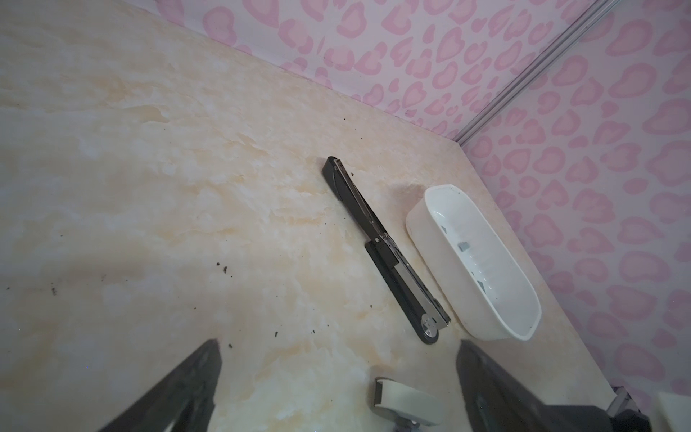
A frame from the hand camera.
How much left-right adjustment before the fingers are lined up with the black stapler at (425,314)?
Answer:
12.6 centimeters right
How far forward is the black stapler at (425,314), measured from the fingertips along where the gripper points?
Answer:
17.6 centimeters
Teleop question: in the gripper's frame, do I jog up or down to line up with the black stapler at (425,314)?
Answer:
down
